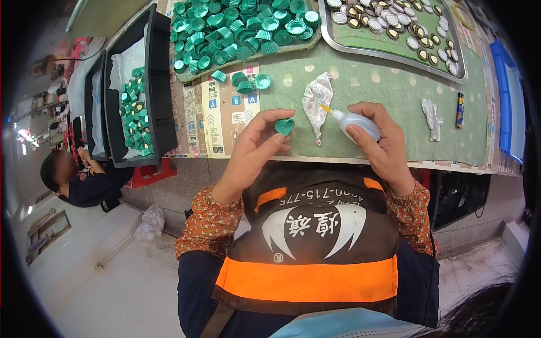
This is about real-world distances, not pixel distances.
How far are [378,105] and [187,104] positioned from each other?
1.313ft

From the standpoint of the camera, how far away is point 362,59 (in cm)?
23.8

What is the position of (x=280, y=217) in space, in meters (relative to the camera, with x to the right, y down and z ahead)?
(0.013, 0.077, 0.272)

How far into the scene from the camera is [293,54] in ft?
0.888

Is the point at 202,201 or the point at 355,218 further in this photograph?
the point at 202,201

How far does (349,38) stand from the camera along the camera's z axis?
0.229m

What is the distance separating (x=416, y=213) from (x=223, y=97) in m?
0.433

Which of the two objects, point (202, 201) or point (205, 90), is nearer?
point (202, 201)

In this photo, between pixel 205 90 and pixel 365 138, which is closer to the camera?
pixel 365 138

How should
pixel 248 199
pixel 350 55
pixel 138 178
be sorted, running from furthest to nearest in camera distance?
pixel 138 178 > pixel 248 199 > pixel 350 55

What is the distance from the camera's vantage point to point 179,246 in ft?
1.049

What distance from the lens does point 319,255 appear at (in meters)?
0.219

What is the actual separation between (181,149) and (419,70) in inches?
22.98

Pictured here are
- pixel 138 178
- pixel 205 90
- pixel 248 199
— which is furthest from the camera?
pixel 138 178

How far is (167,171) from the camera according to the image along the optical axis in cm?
137.6

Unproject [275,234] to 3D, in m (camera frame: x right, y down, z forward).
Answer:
(0.005, 0.099, 0.252)

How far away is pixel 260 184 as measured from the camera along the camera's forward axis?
0.459 metres

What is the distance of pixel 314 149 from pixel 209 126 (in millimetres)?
233

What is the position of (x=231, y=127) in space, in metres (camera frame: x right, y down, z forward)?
(-0.086, -0.089, 0.353)

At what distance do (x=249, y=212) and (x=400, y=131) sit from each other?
431 mm

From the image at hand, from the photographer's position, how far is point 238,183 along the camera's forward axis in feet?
0.855

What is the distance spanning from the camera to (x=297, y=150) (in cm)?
33.3

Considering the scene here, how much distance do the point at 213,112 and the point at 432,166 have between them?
19.67 inches
